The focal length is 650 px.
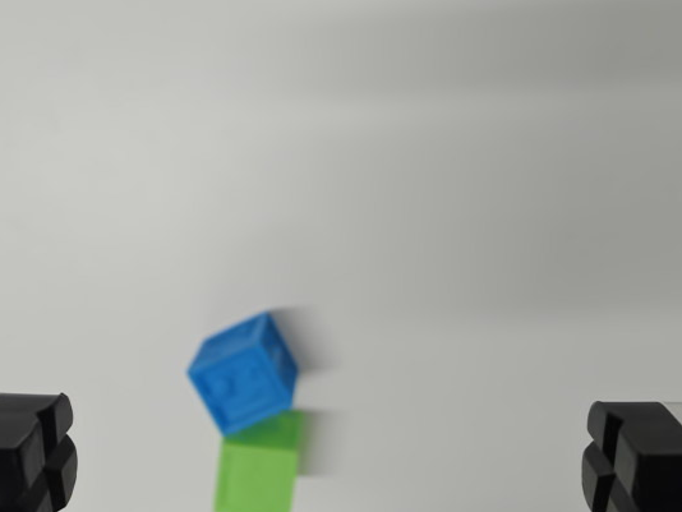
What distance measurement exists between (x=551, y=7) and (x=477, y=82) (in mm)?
65

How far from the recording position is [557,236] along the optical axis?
45.4 cm

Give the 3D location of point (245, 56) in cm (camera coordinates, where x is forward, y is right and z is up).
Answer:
(42.5, -6.3, 13.1)

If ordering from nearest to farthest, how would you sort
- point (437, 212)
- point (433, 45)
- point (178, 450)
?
point (433, 45)
point (437, 212)
point (178, 450)

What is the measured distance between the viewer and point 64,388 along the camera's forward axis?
0.489 meters

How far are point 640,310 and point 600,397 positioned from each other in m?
0.072

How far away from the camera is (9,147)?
442 millimetres

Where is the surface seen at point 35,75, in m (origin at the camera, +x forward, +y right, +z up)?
(0.430, -0.202, 0.119)

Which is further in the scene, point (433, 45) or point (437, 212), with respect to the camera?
point (437, 212)

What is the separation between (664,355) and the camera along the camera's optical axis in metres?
0.476

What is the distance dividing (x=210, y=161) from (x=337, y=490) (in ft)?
0.890

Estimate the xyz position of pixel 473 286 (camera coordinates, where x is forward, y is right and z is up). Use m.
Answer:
(0.465, 0.095, -0.022)

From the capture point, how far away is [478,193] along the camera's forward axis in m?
0.447

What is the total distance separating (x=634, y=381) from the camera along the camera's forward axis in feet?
1.582

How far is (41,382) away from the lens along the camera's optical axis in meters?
0.488

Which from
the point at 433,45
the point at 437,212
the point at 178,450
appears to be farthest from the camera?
the point at 178,450

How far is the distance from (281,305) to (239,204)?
7.9 centimetres

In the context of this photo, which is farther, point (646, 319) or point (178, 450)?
point (178, 450)

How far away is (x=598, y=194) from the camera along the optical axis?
0.446 m

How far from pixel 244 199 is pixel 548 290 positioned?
0.740 feet

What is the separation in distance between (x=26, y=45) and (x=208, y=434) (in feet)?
0.993

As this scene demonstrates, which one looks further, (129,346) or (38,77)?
(129,346)

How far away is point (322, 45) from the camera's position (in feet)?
1.386
